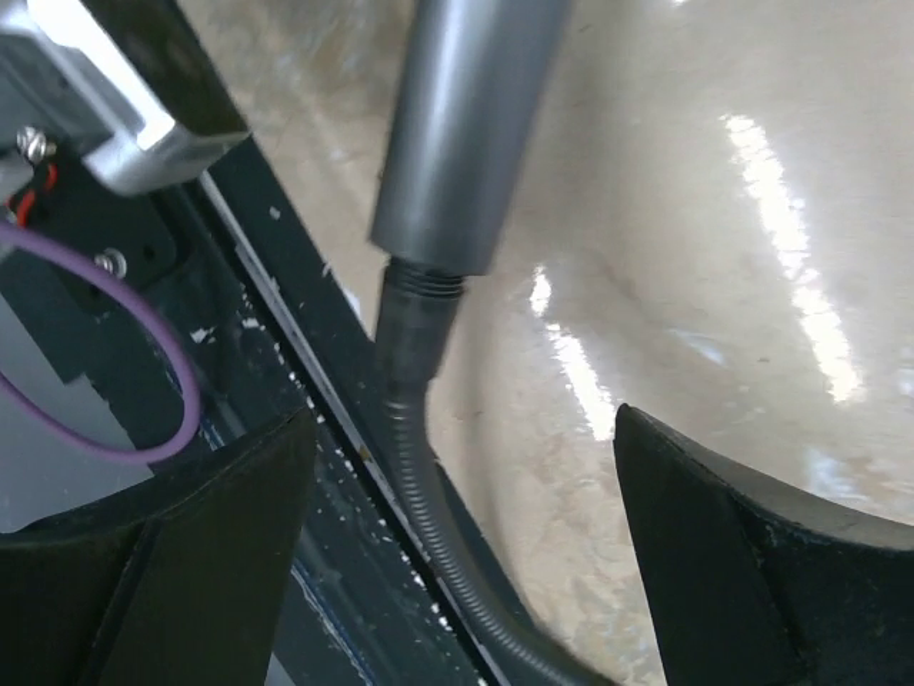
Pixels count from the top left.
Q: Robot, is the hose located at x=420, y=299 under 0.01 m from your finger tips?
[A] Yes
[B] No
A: B
